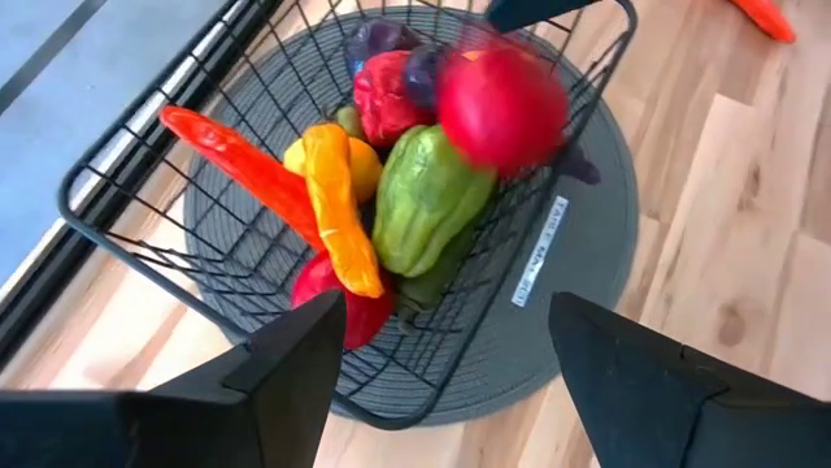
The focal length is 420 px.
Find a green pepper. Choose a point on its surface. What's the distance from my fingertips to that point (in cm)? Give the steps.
Where the fingertips would meet: at (457, 311), depth ≈ 11.0 cm
Green pepper: at (429, 195), depth ≈ 25.1 cm
Ahead = object depth − fingertip depth = 25.1 − 11.0 = 14.1 cm
Right of the fingertips ≈ -0.4 cm
Down from the fingertips ≈ -4.4 cm
Total distance = √(ahead² + right² + down²) = √(14.1² + (-0.4)² + (-4.4)²) = 14.8 cm
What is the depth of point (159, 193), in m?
0.352
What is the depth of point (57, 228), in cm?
32.9
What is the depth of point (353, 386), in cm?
30.5
